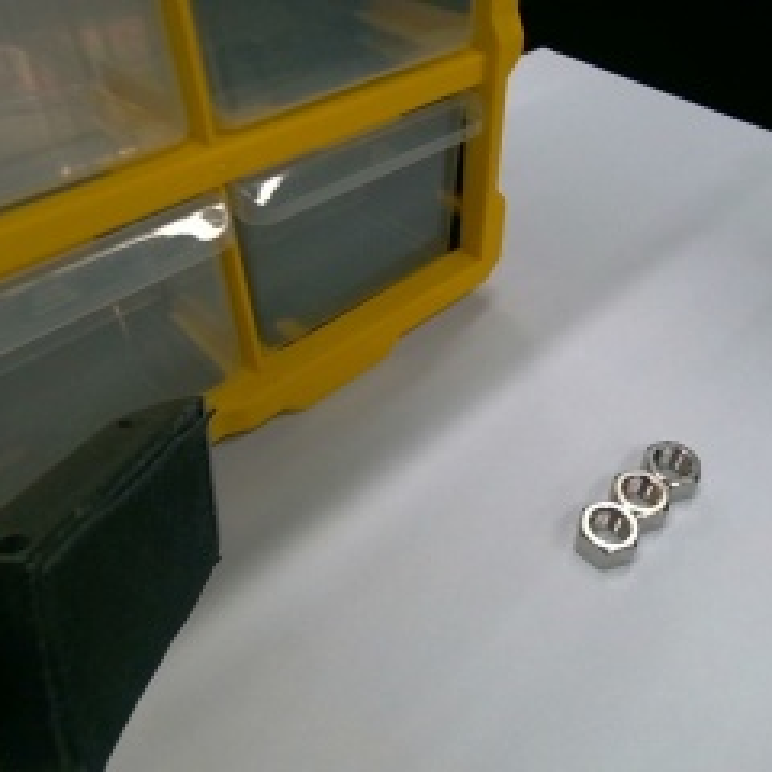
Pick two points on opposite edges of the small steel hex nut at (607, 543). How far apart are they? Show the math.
True size: about 2.3 cm
Edges: (607, 503), (607, 567)
Apparent size = 567 - 503 = 64 px
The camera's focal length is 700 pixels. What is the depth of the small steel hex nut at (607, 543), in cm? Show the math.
Distance = focal length * true size / apparent size = 700 * 2.3 / 64 = 25.2 cm
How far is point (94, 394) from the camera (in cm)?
22.8
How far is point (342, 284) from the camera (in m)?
0.291
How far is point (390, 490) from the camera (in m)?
0.267
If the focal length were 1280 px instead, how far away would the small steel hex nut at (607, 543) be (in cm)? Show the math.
Distance = focal length * true size / apparent size = 1280 * 2.3 / 64 = 46.0 cm
